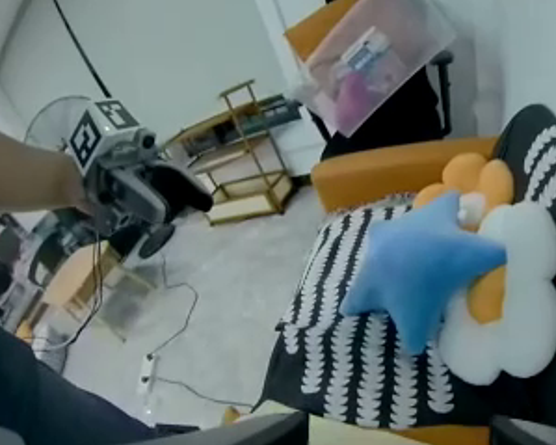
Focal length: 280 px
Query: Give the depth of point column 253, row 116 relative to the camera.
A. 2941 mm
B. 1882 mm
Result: B.
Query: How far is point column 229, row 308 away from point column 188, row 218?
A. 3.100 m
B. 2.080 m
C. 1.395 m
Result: C.
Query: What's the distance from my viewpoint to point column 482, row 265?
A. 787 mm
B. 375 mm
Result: B.
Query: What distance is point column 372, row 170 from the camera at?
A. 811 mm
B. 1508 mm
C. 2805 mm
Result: A.
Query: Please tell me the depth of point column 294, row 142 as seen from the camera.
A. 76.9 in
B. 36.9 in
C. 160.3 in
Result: A.
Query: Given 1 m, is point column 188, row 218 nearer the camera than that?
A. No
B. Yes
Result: A.
